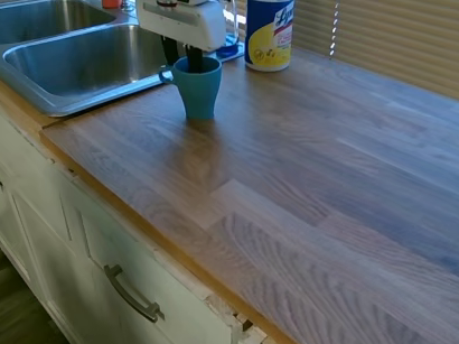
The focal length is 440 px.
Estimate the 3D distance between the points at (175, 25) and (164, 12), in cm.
3.3
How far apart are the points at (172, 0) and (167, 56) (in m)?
0.146
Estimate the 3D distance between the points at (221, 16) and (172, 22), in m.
0.096
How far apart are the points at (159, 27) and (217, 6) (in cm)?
13.8
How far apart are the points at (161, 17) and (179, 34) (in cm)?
4.8
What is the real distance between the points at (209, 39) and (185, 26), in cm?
6.0
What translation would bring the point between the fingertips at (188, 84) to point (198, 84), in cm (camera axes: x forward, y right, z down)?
-2.8, 2.1, 0.3
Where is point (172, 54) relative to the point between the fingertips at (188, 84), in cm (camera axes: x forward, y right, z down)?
-2.2, -2.6, -5.3
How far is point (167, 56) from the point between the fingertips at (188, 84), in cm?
6.5
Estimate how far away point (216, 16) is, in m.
0.687
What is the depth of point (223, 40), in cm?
71.0
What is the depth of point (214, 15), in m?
0.683
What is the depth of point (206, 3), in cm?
68.2
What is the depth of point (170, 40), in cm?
79.3
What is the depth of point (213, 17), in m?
0.683
